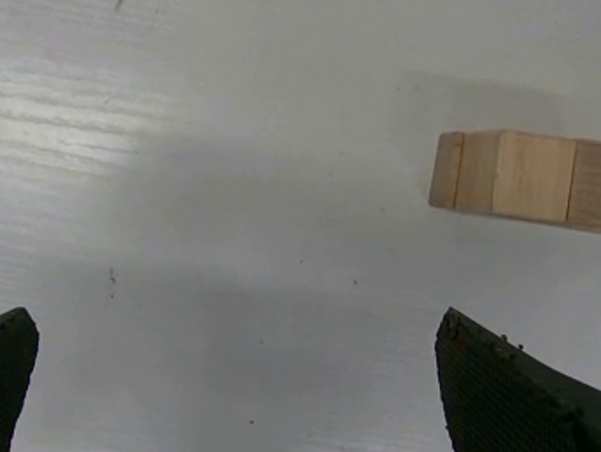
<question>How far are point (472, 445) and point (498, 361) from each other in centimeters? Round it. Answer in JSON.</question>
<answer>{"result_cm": 2}</answer>
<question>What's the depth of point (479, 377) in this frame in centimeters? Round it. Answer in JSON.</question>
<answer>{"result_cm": 12}</answer>
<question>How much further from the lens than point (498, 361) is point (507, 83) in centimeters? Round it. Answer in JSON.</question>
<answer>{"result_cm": 17}</answer>
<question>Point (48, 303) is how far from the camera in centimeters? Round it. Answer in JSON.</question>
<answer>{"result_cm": 25}</answer>
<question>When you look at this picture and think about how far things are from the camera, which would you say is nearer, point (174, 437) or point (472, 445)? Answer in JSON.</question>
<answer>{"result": "point (472, 445)"}</answer>
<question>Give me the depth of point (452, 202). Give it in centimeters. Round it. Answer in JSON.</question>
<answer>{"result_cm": 27}</answer>
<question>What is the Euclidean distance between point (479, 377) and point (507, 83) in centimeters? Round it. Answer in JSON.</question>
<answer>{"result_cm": 19}</answer>
